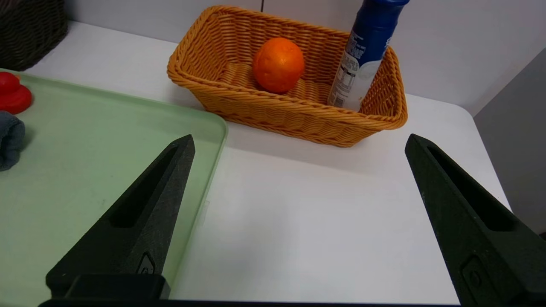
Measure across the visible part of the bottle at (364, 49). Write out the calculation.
Real size ≈ 4.5 cm
Edge pixels: (347, 42), (382, 58)
Size in the image = √((382 - 347)² + (58 - 42)²) = 38 px
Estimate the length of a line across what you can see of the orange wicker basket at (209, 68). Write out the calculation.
Real size ≈ 29.1 cm
Edge pixels: (175, 50), (405, 105)
Size in the image = √((405 - 175)² + (105 - 50)²) = 236 px
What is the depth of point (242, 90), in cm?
31.0
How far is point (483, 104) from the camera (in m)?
0.521
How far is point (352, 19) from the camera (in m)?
0.420
